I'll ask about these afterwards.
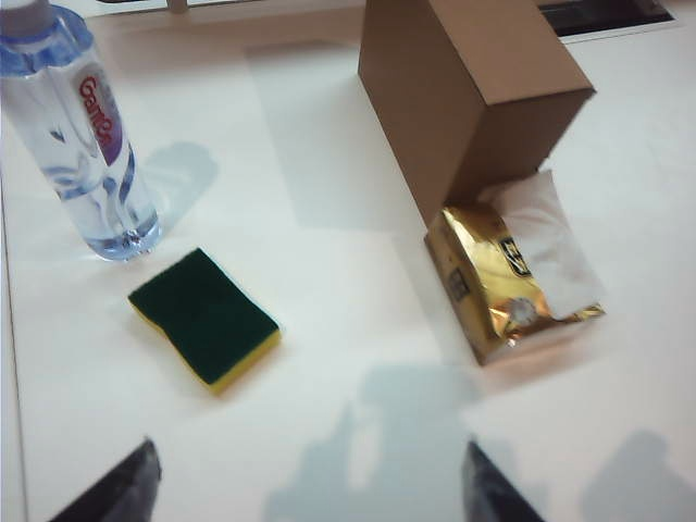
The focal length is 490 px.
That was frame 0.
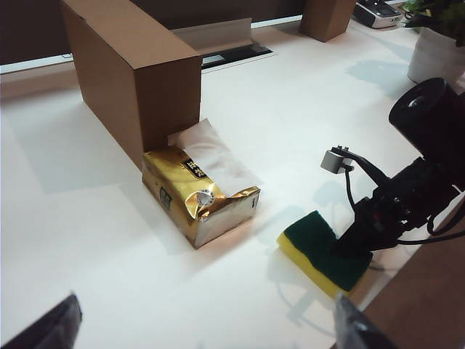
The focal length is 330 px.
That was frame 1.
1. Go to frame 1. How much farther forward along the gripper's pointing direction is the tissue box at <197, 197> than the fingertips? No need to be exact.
Approximately 265 mm
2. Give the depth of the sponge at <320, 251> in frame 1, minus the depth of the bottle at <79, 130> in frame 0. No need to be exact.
97 mm
